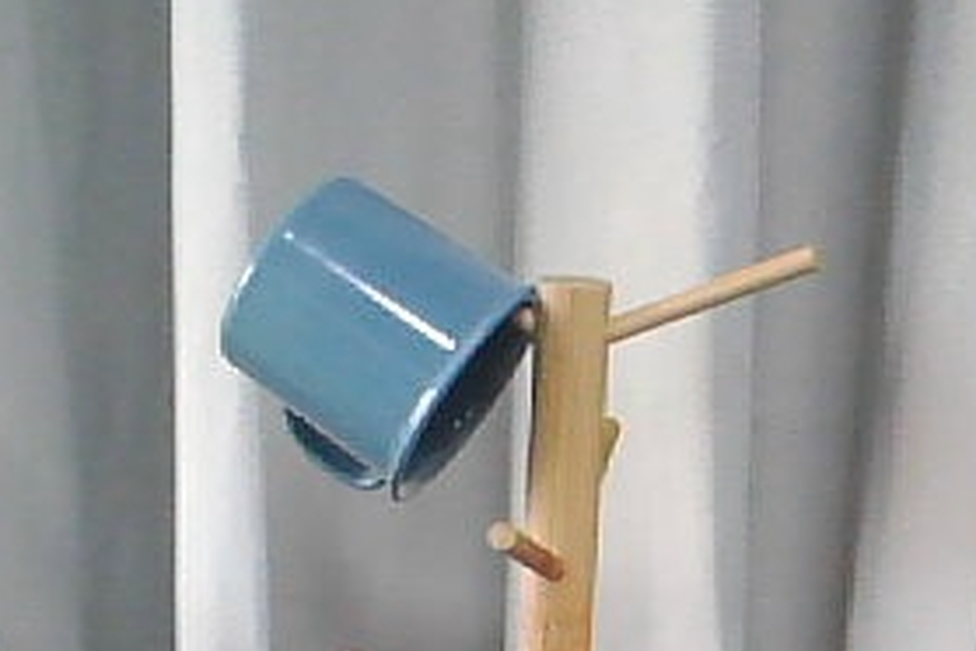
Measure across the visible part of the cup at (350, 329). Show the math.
Physical size ≈ 7.9 cm
Endpoints: (248, 268), (484, 411)
Size in pixels = √((484 - 248)² + (411 - 268)²) = 276 px
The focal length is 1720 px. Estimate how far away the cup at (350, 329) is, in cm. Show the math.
Depth = focal length · physical size / size in pixels = 1720 · 7.9 / 276 = 49.2 cm
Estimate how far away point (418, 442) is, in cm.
49.2
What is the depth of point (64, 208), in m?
0.681
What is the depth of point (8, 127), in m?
0.662
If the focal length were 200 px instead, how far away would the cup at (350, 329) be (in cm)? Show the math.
Depth = focal length · physical size / size in pixels = 200 · 7.9 / 276 = 5.7 cm
